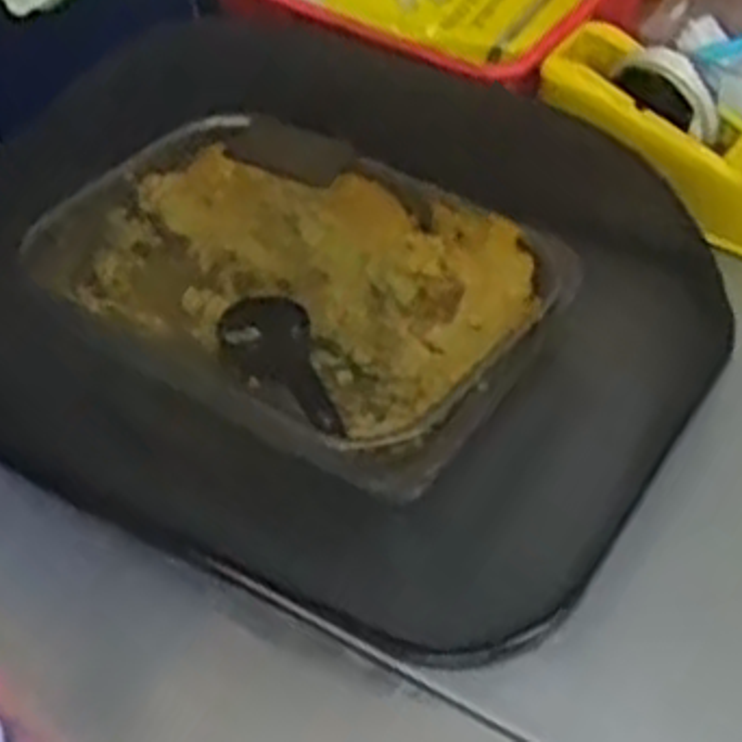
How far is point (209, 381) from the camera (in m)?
0.804
